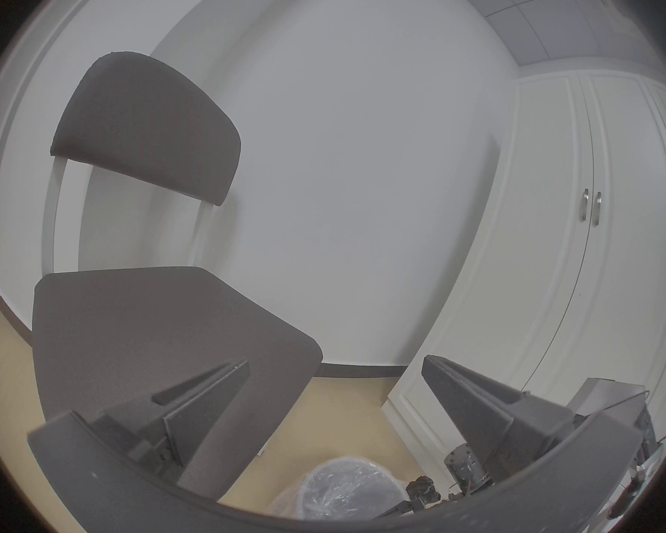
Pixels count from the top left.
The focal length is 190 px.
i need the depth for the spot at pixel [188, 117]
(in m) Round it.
Its depth is about 0.25 meters.
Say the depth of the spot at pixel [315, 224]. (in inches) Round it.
The depth is 25 inches.
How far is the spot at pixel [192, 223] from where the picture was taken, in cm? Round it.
It's 50 centimeters away.
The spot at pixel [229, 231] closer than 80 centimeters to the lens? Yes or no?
Yes.
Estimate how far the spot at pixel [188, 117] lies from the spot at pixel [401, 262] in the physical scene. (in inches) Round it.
Around 33 inches, point to point.
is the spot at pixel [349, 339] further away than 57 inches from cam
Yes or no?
No.
